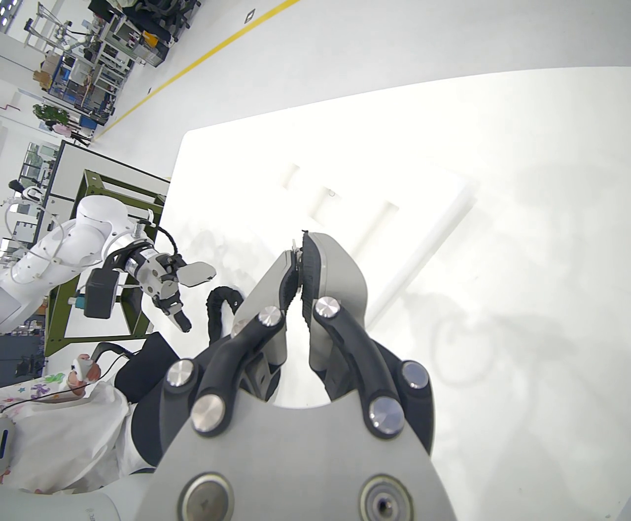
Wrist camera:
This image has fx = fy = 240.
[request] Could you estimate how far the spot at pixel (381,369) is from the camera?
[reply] 6.8cm
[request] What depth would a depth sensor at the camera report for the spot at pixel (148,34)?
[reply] 318.1cm
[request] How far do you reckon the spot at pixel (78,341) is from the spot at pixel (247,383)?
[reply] 122.9cm
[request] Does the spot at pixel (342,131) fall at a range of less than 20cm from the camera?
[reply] no
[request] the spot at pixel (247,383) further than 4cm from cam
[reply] yes
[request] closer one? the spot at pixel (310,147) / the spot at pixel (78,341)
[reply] the spot at pixel (310,147)
